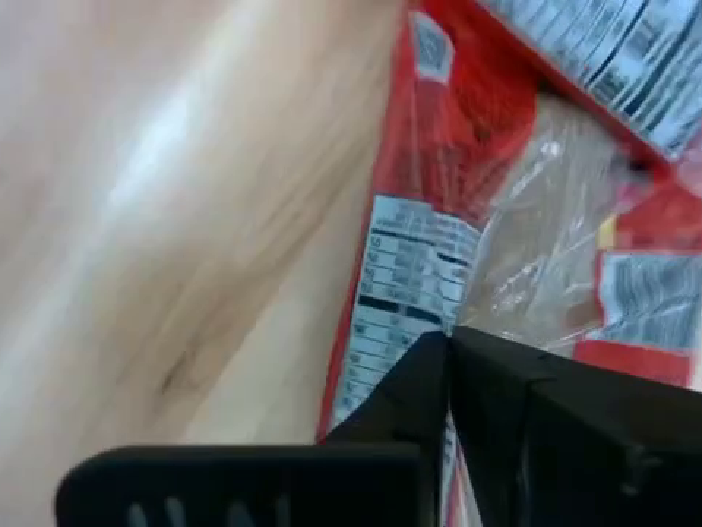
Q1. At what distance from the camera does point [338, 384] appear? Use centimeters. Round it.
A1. I'd estimate 12 centimeters.

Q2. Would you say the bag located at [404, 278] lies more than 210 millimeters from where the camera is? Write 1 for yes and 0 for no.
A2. 0

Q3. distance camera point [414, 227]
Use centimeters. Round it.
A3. I'd say 12 centimeters.

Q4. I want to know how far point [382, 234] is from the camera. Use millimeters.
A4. 120 millimeters.

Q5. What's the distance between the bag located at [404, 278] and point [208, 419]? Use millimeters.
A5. About 62 millimeters, straight-line.

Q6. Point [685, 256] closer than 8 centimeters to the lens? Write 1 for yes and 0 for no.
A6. 0

